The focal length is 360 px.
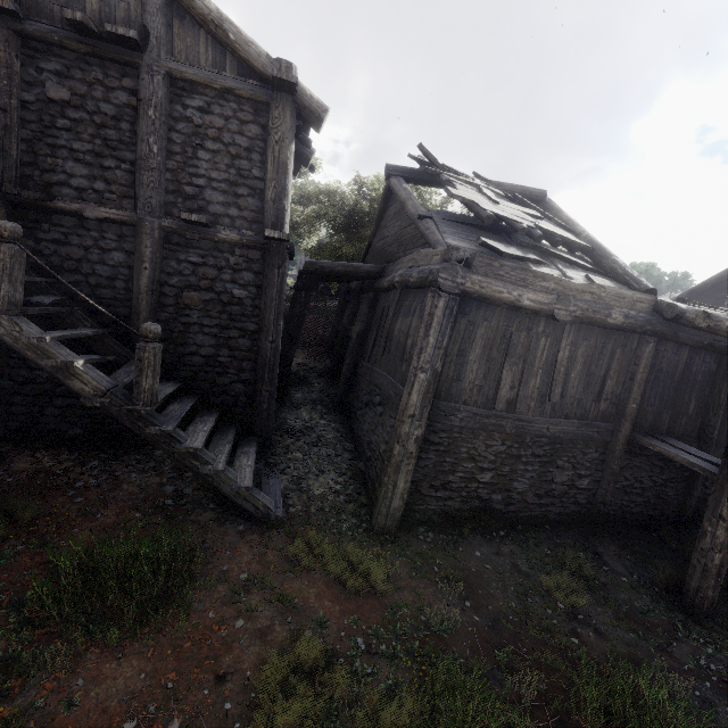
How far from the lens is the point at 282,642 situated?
4.54 metres

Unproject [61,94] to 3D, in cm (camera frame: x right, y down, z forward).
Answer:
(-549, -489, 662)

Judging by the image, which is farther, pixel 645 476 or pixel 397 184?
pixel 397 184

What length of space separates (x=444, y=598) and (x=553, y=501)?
3737mm

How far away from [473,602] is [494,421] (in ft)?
10.4

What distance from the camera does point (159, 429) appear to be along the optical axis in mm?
5816

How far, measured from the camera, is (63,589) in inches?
182

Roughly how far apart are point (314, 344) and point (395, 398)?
31.6 ft

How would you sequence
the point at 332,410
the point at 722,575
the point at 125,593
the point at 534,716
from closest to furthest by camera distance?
the point at 534,716
the point at 125,593
the point at 722,575
the point at 332,410

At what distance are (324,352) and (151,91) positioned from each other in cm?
1030

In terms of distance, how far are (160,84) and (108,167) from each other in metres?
1.85

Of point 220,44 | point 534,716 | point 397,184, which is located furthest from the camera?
point 397,184

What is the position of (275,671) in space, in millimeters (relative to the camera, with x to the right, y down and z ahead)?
(-985, 3437, 4066)

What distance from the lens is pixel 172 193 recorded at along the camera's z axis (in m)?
7.27

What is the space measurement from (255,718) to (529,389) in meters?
6.58

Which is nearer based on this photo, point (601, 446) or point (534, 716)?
point (534, 716)

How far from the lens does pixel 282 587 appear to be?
17.6 feet

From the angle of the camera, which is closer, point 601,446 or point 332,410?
point 601,446

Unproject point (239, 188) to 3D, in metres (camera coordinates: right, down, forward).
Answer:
(-2.59, -3.66, 7.58)

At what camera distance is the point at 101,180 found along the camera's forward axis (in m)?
6.98

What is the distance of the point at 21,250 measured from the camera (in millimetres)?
5215

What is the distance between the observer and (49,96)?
21.6ft

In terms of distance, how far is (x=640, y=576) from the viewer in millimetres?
7000
